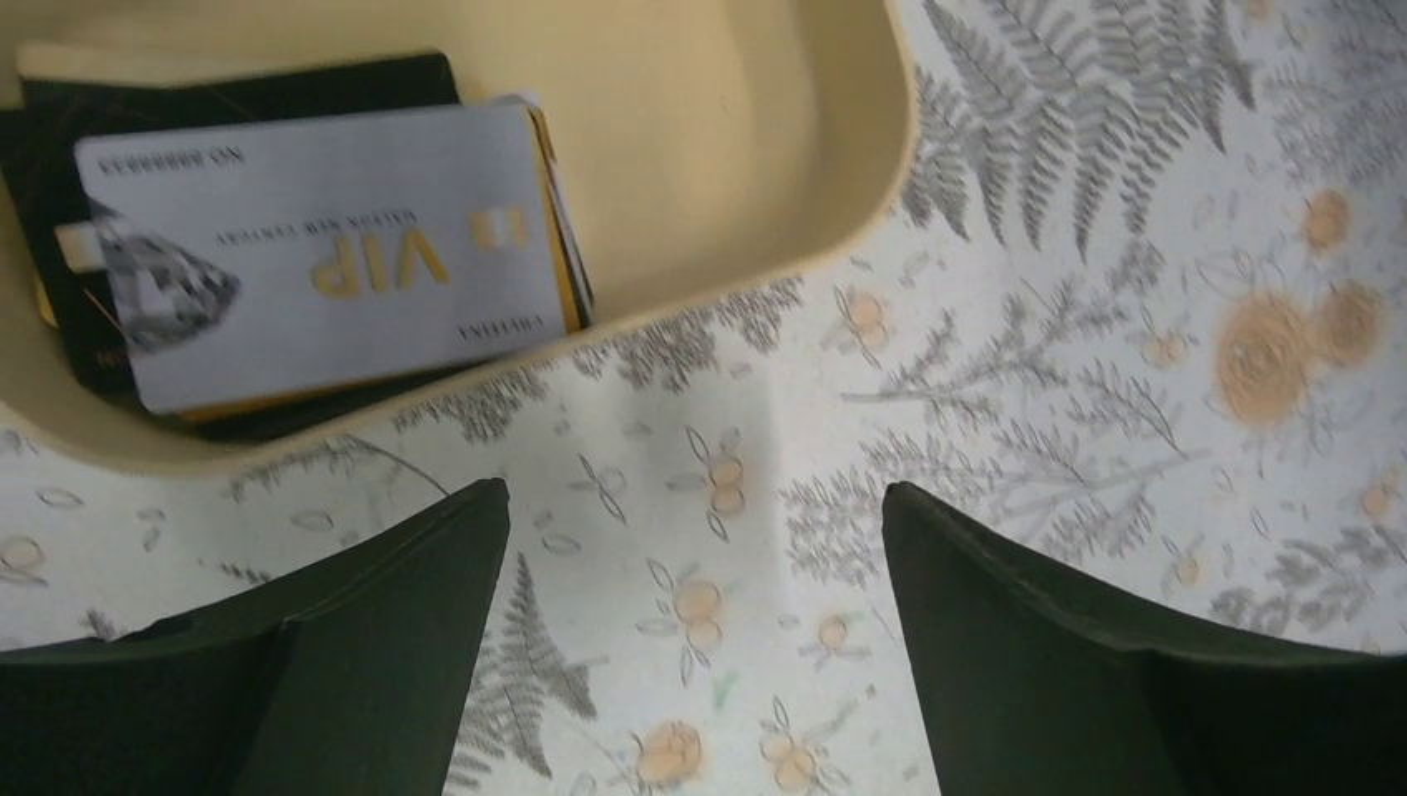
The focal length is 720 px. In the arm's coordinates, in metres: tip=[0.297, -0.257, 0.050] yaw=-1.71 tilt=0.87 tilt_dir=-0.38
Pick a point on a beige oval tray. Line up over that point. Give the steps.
Beige oval tray: pixel (730, 103)
Going straight down, the gripper lands at: (654, 469)
Error right in the picture ~ 0.019 m
Error up in the picture ~ 0.097 m
Picture right, in the arm's axes = (cos(yaw), sin(yaw)) = (cos(-1.71), sin(-1.71)) = (-0.139, -0.990)
Picture up, in the arm's axes = (-sin(yaw), cos(yaw)) = (0.990, -0.139)
Move = error right * picture right + error up * picture up = 0.019 * (-0.139, -0.990) + 0.097 * (0.990, -0.139) = (0.093, -0.032) m
New position = tip + move = (0.297, -0.257) + (0.093, -0.032) = (0.390, -0.289) m
Length of the move = sqrt(0.093**2 + (-0.032)**2) = 0.098 m
Lined up before the move (within 0.02 m)? 0.098 >= 0.02, so no
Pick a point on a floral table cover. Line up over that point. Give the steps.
Floral table cover: pixel (1097, 349)
Going straight down, the gripper lands at: (654, 469)
Error right in the picture ~ 0.144 m
Error up in the picture ~ 0.034 m
Picture right, in the arm's axes = (cos(yaw), sin(yaw)) = (cos(-1.71), sin(-1.71)) = (-0.139, -0.990)
Picture up, in the arm's axes = (-sin(yaw), cos(yaw)) = (0.990, -0.139)
Move = error right * picture right + error up * picture up = 0.144 * (-0.139, -0.990) + 0.034 * (0.990, -0.139) = (0.014, -0.147) m
New position = tip + move = (0.297, -0.257) + (0.014, -0.147) = (0.311, -0.404) m
Length of the move = sqrt(0.014**2 + (-0.147)**2) = 0.148 m
Lined up before the move (within 0.02 m)? 0.148 >= 0.02, so no
